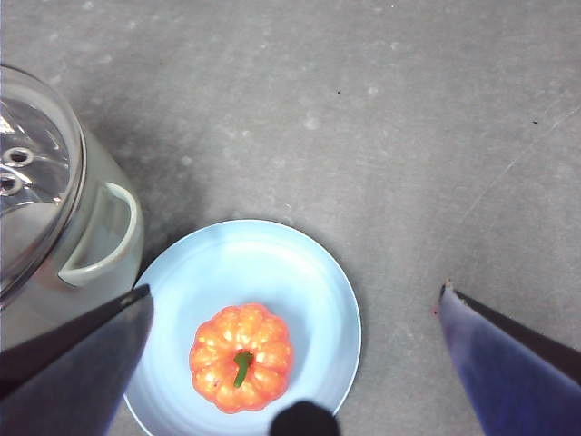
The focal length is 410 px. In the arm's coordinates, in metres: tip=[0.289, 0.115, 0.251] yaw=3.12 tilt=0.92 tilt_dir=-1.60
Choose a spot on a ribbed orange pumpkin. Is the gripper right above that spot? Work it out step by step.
Ribbed orange pumpkin: at (242, 357)
Where the gripper would land: (291, 398)
Error right in the picture: about -0.035 m
Error up in the picture: about 0.019 m
Picture right, in the arm's axes = (cos(yaw), sin(yaw)) = (cos(3.12), sin(3.12)) = (-1.000, 0.022)
Picture up, in the arm's axes = (-sin(yaw), cos(yaw)) = (-0.022, -1.000)
Move = error right * picture right + error up * picture up = -0.035 * (-1.000, 0.022) + 0.019 * (-0.022, -1.000) = (0.035, -0.020) m
New position = tip + move = (0.289, 0.115) + (0.035, -0.020) = (0.324, 0.095) m
Distance to move = sqrt(0.035^2 + (-0.020)^2) = 0.040 m
Lined up (within 0.02 m)? 0.040 >= 0.02, so no
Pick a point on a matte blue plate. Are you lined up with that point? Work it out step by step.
Matte blue plate: at (300, 273)
Where the gripper would land: (291, 398)
Error right in the picture: about 0.007 m
Error up in the picture: about 0.105 m
Picture right, in the arm's axes = (cos(yaw), sin(yaw)) = (cos(3.12), sin(3.12)) = (-1.000, 0.022)
Picture up, in the arm's axes = (-sin(yaw), cos(yaw)) = (-0.022, -1.000)
Move = error right * picture right + error up * picture up = 0.007 * (-1.000, 0.022) + 0.105 * (-0.022, -1.000) = (-0.009, -0.105) m
New position = tip + move = (0.289, 0.115) + (-0.009, -0.105) = (0.280, 0.010) m
Distance to move = sqrt((-0.009)^2 + (-0.105)^2) = 0.105 m
Lined up (within 0.02 m)? 0.105 >= 0.02, so no
